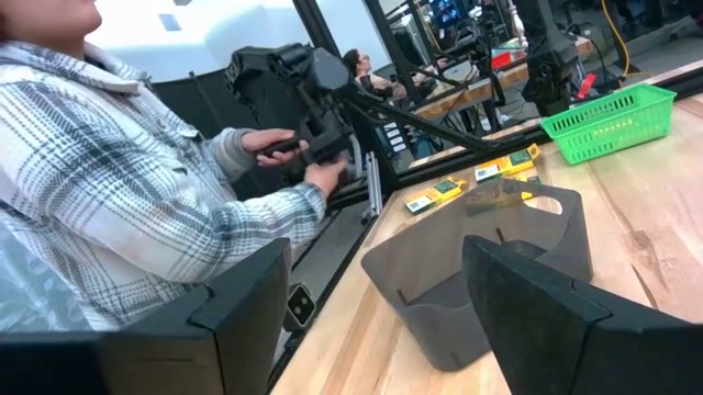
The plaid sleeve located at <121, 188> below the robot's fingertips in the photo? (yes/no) no
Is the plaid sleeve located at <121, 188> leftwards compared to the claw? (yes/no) yes
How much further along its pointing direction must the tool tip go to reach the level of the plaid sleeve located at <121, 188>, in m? 0.293 m
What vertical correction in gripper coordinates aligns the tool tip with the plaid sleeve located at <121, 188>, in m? down by 0.077 m
